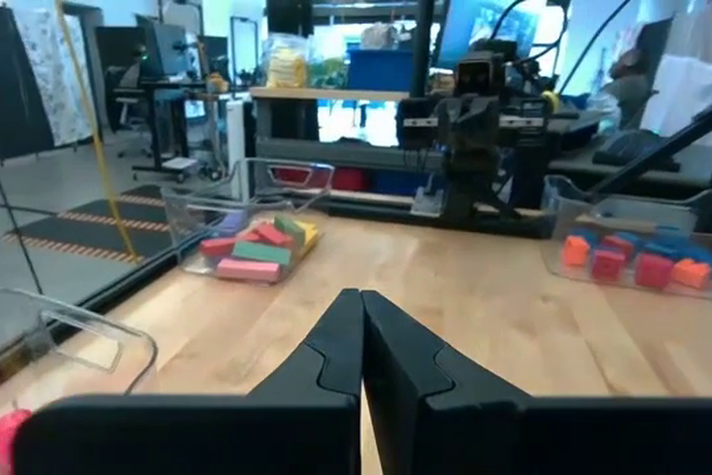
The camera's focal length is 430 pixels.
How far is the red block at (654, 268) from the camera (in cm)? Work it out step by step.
Real size ≈ 3.9 cm
Edge pixels: (650, 287), (657, 256)
Apparent size = √((657 - 650)² + (287 - 256)²) = 32 px
Depth = focal length · real size / apparent size = 430 · 3.9 / 32 = 52.4 cm
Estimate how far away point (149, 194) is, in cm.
390.1
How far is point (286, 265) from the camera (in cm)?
55.0
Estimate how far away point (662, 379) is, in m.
0.374
